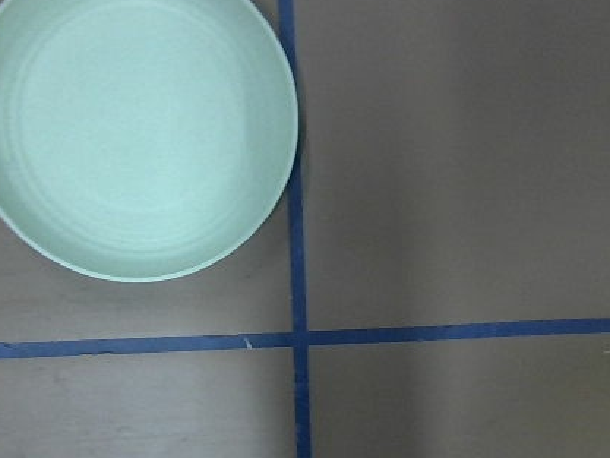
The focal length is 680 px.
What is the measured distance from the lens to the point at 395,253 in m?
0.451

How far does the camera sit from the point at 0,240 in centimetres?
43.4

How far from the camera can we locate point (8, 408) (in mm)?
436

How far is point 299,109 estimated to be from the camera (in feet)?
1.458

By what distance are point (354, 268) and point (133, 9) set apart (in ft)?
0.711

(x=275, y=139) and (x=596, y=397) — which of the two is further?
(x=596, y=397)

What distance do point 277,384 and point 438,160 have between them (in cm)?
18.3

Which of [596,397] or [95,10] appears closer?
[95,10]

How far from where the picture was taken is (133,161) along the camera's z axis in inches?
17.14

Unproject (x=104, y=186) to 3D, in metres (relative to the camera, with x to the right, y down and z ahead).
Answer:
(-0.129, -0.027, 0.434)

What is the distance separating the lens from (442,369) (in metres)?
0.454

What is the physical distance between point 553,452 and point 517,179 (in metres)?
0.189

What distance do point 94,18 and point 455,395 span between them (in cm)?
34.0

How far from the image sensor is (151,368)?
1.448 feet

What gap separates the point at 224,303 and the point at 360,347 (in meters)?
0.096

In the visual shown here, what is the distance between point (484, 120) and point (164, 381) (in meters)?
0.273

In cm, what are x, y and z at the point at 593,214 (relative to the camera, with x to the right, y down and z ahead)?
(19.3, -1.0, 45.9)

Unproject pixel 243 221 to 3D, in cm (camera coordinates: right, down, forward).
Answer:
(-3.9, -0.5, 42.8)

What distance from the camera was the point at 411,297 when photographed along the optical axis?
0.452m

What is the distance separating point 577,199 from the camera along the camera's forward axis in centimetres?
45.8
